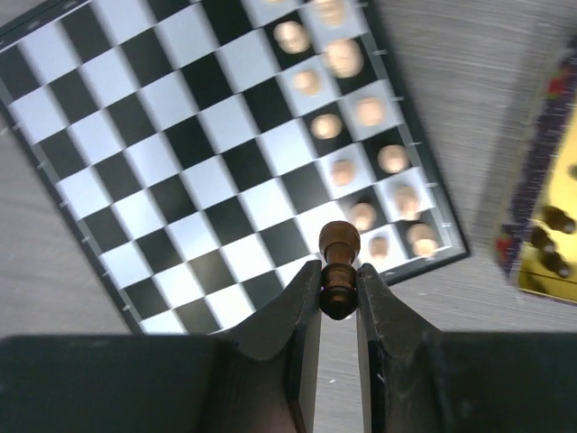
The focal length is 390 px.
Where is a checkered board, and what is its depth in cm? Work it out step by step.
Pixel: (157, 113)
Edge pixels: (56, 205), (400, 75)
Apparent size = √((400 − 56)² + (205 − 75)²) = 368 px
Actual size ≈ 27.7 cm
Depth = focal length × actual size ÷ apparent size = 390 × 27.7 ÷ 368 = 29.4 cm
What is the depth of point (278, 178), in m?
0.282
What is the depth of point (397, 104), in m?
0.263
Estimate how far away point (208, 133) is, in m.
0.277
